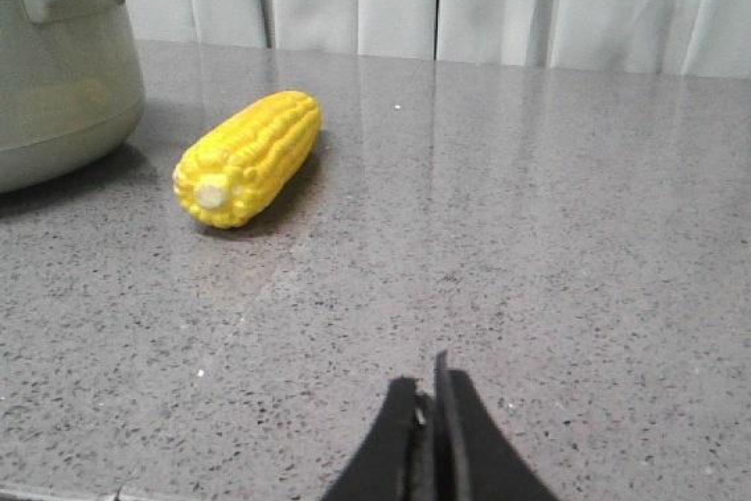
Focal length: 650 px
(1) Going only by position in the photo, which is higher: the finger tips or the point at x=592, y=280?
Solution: In the photo, the point at x=592, y=280 appears higher than the finger tips.
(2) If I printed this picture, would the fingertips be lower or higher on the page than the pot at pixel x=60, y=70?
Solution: In the picture, the fingertips appear lower than the pot at pixel x=60, y=70.
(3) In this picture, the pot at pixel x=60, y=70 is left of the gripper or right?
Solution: In the photo, the pot at pixel x=60, y=70 is found to the left of the gripper.
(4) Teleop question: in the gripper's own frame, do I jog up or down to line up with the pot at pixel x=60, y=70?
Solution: To aim directly at the pot at pixel x=60, y=70, the end effector must shift, in its own frame, up.
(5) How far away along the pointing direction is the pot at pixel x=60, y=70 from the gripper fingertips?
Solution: Projected onto the approach axis, the distance from the fingertips to the pot at pixel x=60, y=70 comes to 10.3 inches.
